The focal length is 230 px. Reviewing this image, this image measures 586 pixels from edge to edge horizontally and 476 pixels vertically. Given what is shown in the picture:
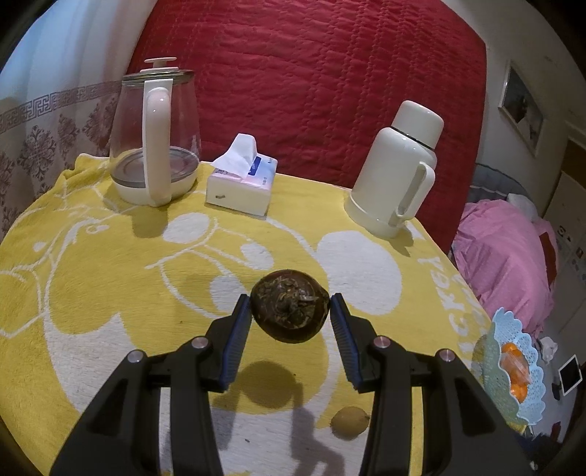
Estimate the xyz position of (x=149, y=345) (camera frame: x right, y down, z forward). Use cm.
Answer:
(-11.7, 8.6, 14.6)

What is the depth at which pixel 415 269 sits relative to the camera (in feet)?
1.088

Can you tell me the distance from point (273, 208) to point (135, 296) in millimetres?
241

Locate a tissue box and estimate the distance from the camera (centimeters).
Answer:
(242,186), 29.9 centimeters

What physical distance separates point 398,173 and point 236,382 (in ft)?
1.166

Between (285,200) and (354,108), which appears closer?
(285,200)

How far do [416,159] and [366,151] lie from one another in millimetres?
580

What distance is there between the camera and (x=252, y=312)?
0.375 feet

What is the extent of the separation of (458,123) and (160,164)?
1274 millimetres

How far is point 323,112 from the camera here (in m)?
0.735

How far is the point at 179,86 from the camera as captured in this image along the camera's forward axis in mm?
212

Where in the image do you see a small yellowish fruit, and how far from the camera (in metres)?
[349, 421], 0.124 metres

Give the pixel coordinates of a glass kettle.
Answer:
(156, 136)

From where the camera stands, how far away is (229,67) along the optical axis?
60.9cm

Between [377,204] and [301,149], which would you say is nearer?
[377,204]

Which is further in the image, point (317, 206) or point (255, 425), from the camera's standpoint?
point (317, 206)

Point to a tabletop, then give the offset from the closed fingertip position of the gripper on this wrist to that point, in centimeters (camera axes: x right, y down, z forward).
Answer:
(110, 264), offset (-19.1, -1.1, 5.0)

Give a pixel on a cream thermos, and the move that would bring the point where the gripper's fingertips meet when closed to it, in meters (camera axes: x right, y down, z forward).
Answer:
(397, 171), offset (0.172, -0.148, 0.192)

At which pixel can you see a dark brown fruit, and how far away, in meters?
[289, 305], 0.109 meters

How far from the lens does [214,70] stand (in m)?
0.601

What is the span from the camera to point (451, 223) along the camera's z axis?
1.014 metres

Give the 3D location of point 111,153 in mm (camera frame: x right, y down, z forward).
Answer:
(-263, -129, 232)

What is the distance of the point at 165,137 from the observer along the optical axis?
7.43 inches
